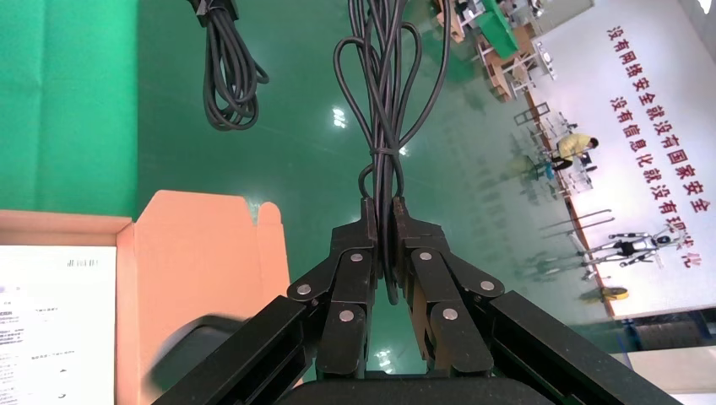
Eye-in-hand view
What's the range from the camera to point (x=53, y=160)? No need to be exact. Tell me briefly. 47 centimeters from the camera.
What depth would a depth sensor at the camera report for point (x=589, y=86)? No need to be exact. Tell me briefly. Point (x=589, y=86) sits about 519 centimeters away.
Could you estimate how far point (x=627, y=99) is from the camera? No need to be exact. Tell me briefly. Maybe 497 centimeters.
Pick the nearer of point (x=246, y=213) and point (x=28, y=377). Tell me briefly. Point (x=28, y=377), by the look of it.
